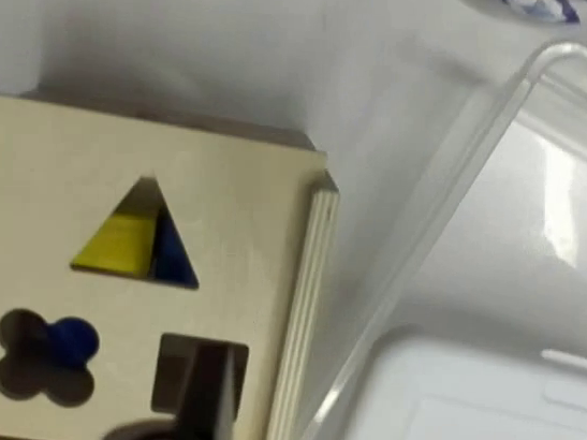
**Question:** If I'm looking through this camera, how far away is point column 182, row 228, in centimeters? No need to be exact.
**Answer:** Roughly 29 centimeters.

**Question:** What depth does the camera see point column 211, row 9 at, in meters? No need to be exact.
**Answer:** The camera is 0.40 meters from point column 211, row 9.

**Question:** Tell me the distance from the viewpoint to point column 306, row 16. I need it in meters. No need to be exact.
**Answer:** It's roughly 0.41 meters from the lens.

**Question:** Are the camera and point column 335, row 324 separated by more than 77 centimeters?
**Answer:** No

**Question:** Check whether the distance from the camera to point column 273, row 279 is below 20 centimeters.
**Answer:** No

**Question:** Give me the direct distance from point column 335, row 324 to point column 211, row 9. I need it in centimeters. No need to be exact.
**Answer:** Looks like 18 centimeters.

